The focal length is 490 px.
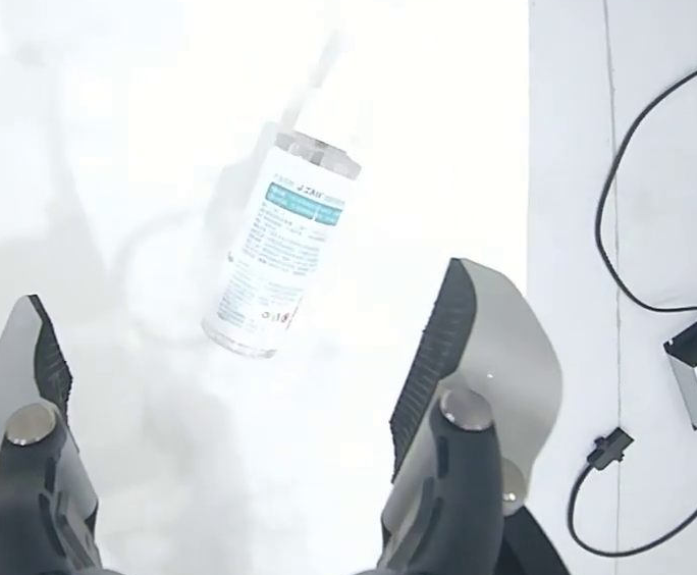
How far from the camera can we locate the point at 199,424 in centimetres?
27.0

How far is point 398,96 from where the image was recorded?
0.744 feet

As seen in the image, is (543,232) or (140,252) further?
(543,232)

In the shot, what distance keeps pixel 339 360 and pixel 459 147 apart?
4.91 inches

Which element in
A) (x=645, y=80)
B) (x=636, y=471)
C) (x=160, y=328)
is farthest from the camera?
(x=636, y=471)

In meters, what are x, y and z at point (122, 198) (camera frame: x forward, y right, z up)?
(0.214, -0.105, 0.040)

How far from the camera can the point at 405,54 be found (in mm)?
220

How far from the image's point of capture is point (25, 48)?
0.179 metres

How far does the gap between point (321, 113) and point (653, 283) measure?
104.2 centimetres

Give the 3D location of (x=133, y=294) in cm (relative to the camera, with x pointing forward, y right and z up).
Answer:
(23.3, -10.7, -0.5)

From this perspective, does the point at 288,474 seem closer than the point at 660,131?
Yes

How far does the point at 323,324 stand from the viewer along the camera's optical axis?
10.35 inches

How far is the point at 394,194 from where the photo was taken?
0.802 feet

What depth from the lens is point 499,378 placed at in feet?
0.292

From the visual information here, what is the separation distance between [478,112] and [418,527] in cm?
20.7

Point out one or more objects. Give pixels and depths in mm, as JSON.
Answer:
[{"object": "white label", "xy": [285, 246], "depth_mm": 201}]

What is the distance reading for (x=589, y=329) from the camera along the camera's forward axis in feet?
3.501

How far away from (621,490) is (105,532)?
1.248 metres
